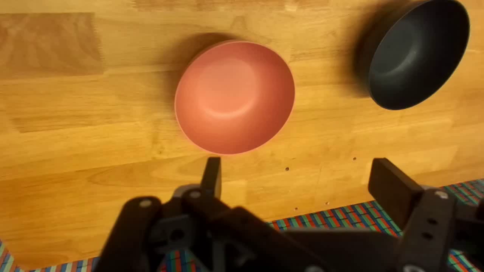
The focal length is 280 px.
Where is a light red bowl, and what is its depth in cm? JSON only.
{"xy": [234, 96], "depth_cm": 43.9}
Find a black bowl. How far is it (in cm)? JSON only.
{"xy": [410, 54], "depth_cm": 48.5}
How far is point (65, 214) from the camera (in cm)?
47.3
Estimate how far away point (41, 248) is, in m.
0.496
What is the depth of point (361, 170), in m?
0.623
